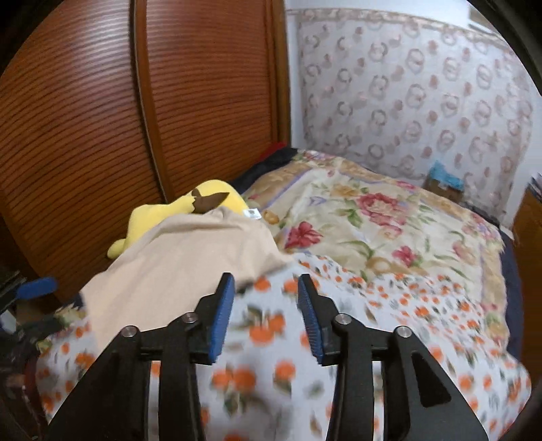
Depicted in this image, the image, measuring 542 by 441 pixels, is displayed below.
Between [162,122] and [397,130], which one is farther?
[397,130]

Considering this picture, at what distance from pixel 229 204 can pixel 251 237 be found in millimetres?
293

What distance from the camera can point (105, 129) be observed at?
1.598 ft

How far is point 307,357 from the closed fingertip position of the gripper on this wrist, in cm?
11.6

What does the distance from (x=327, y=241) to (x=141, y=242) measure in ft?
1.853

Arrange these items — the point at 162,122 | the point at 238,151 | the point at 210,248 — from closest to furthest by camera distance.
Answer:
the point at 210,248, the point at 162,122, the point at 238,151

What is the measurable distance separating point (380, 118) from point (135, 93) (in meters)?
1.767

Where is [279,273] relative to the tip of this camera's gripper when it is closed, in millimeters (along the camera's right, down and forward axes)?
(17, 28, 141)

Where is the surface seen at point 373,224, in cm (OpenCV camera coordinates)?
(43.0, -0.3, 75.7)

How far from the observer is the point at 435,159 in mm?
1260

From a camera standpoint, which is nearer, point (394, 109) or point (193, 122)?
point (193, 122)

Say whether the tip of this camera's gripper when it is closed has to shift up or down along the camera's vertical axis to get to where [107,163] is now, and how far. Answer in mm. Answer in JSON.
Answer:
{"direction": "up", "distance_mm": 245}

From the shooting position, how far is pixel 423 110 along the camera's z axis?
1.128 meters

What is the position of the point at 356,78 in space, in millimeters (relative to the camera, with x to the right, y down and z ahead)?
(784, -1261, 1360)

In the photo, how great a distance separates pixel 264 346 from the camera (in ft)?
0.632

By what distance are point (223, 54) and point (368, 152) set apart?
1.517 metres

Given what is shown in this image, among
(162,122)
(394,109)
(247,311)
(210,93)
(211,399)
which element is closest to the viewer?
(211,399)

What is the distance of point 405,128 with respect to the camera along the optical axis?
1.325 meters

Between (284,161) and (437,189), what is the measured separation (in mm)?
1213

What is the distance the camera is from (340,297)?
0.230 metres

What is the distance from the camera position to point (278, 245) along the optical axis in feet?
2.225

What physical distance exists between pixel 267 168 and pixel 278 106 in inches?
15.08

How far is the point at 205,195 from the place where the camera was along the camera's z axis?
0.522 meters

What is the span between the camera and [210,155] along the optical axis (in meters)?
0.855

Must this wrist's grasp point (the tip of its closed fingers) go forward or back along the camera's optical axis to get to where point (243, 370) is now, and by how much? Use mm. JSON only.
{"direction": "forward", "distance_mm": 43}

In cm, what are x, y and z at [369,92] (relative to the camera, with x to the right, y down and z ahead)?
(88.6, -112.6, 136.2)

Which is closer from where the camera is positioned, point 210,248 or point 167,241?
point 210,248
